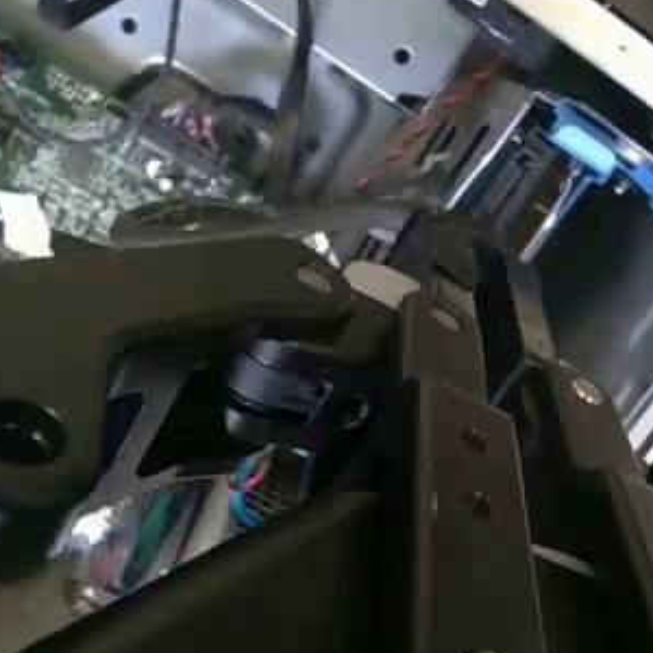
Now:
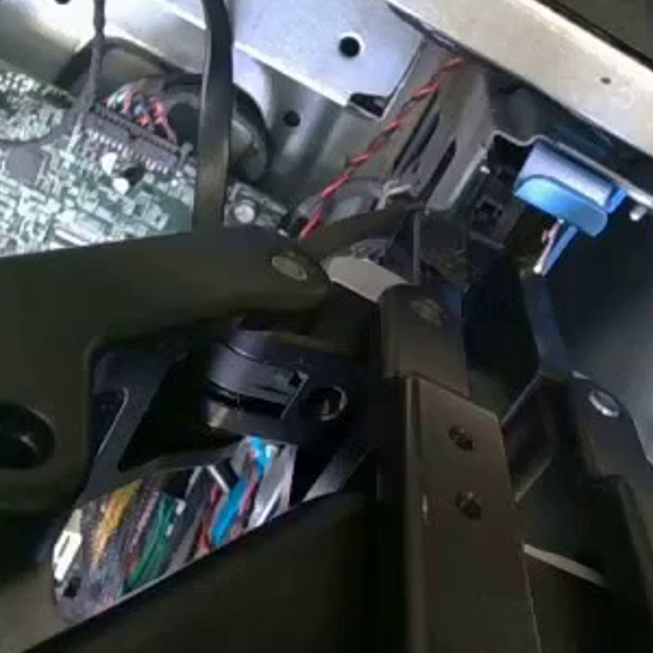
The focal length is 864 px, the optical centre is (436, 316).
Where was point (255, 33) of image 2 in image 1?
[330, 42]
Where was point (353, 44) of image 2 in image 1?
[405, 54]
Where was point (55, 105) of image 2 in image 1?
[114, 114]
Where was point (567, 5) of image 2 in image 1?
out of view
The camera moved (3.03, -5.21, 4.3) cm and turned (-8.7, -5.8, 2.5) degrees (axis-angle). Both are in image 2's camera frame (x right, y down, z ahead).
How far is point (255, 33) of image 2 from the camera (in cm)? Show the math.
Same point in image 1: (330, 42)
Lens distortion: small
With the camera's turn undone = (330, 42) rotated by (8.7, 5.8, -2.5) degrees = (399, -105)
Parallax in x = 399 - 255 = 144 px
Pixels from centre = 399 - 436 = -37 px
Depth = (focal length · move right - pixels from centre · move ahead) / parallax = (864 · 3.03 - (-37) · 4.3) / 144 = (2617.92 - (-159.1)) / 144 = 2777.02 / 144 = 19.3 cm
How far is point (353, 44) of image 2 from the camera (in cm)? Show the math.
Same point in image 1: (405, 54)
Lens distortion: small
With the camera's turn undone = (405, 54) rotated by (8.7, 5.8, -2.5) degrees = (478, -98)
Parallax in y = -98 - 44 = -142 px
Pixels from centre = -98 - 316 = -414 px
Depth = (focal length · move down - pixels from centre · move ahead) / parallax = (864 · (-5.21) - (-414) · 4.3) / (-142) = (-4501.44 - (-1780.2)) / (-142) = -2721.24 / (-142) = 19.2 cm
